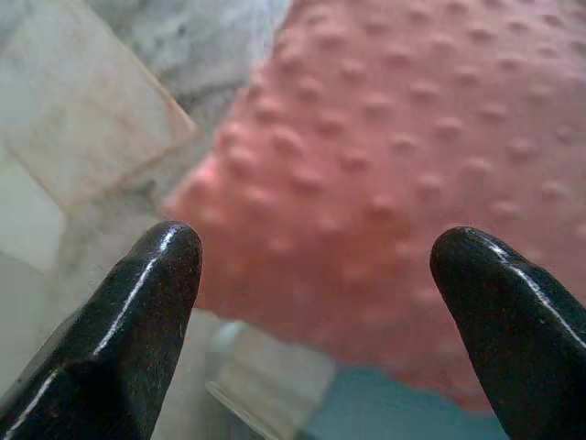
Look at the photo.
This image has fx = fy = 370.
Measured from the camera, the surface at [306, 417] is 165 millimetres away.
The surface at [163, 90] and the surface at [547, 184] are 552 millimetres apart.
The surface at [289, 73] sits 157 millimetres from the camera.
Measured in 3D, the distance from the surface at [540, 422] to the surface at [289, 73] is 142 millimetres.
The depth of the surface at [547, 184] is 137 millimetres.
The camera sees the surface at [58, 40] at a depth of 564 millimetres.
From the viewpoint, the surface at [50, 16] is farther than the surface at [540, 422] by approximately 514 millimetres.
